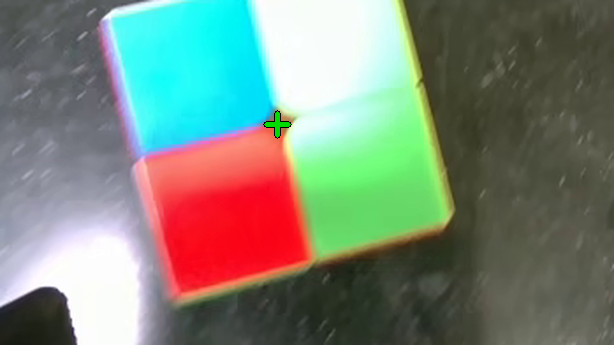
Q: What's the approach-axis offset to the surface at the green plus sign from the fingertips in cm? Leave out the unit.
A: 1.5
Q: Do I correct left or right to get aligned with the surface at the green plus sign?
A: left
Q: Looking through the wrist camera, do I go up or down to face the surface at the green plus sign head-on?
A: up
